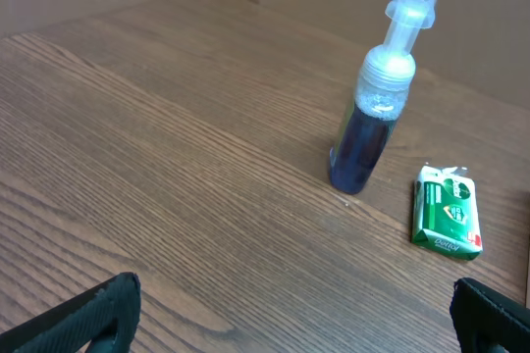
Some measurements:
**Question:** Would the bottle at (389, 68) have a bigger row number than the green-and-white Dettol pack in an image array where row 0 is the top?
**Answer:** no

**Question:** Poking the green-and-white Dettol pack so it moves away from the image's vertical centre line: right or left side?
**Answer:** left

